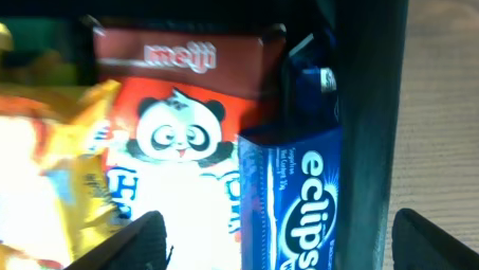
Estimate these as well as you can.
(1) What is the Hello Panda box seen at (198, 78)'s position relative to the fingertips, in the tool frame? Measure in centimeters.
Solution: The fingertips need to go 2.9 cm to the left, 3.0 cm up and 4.7 cm forward.
